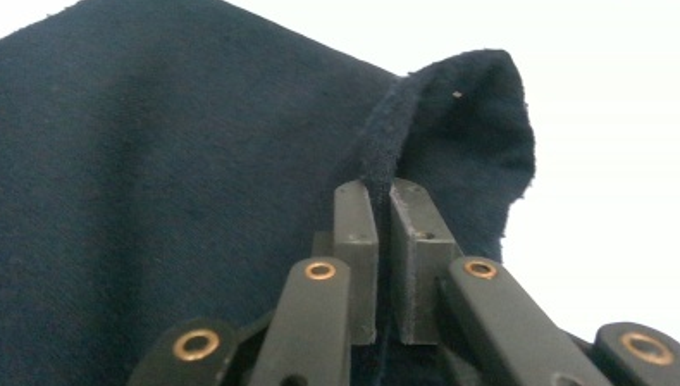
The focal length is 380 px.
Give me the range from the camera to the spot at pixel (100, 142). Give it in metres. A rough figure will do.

0.15 metres

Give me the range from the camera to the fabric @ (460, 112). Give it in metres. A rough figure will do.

0.15 metres

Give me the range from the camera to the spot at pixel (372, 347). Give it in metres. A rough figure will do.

0.09 metres

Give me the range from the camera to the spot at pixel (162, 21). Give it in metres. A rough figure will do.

0.19 metres

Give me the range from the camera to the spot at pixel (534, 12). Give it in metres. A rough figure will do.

0.25 metres

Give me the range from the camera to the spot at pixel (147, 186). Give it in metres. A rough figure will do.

0.15 metres

